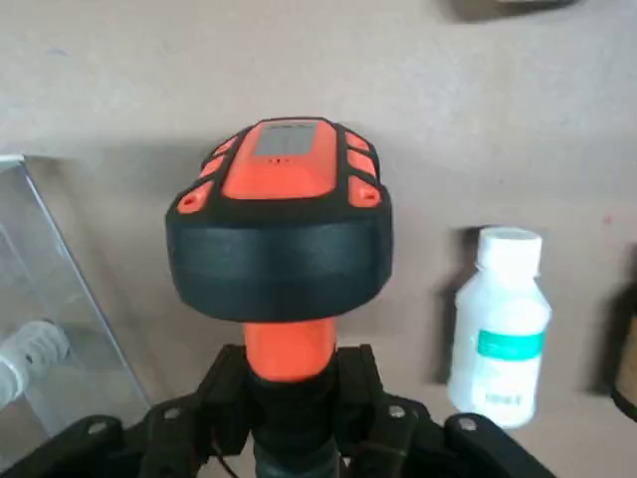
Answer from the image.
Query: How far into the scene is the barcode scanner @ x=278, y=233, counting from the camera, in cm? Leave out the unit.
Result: 8.1
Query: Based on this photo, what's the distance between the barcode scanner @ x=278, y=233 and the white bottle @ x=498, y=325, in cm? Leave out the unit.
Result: 15.0
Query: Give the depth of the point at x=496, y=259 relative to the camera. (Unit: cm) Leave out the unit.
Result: 18.8
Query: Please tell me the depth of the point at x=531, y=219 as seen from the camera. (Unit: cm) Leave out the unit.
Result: 21.3
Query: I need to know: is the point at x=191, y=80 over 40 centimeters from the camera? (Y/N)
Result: N
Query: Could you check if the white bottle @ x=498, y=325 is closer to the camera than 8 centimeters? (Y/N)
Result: N
